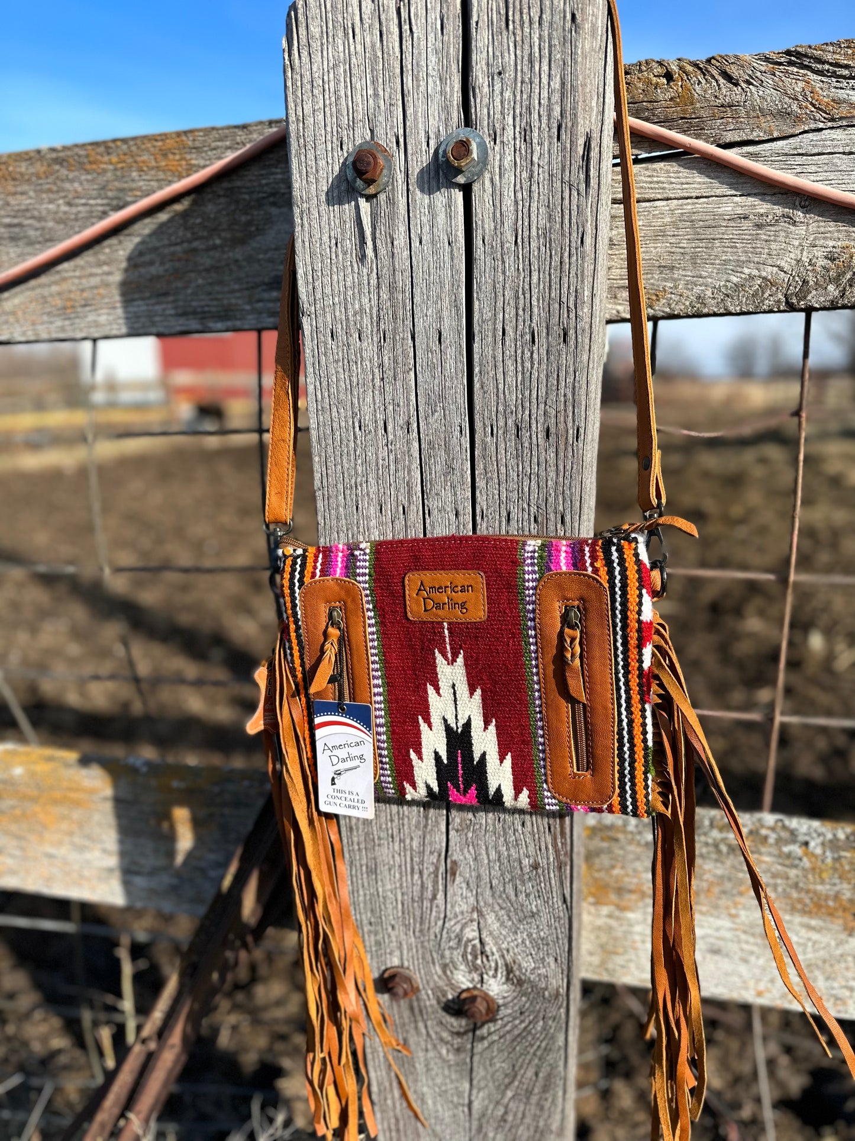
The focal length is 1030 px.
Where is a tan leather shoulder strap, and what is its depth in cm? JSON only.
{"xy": [285, 404], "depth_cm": 75.3}
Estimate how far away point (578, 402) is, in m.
0.701
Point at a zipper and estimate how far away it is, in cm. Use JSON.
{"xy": [575, 687], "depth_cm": 69.8}
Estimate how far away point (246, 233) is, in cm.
82.8
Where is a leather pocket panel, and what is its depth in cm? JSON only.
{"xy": [559, 707], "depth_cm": 71.2}
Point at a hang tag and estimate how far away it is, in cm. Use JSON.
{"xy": [344, 758], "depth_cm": 77.7}
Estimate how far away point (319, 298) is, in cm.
72.7
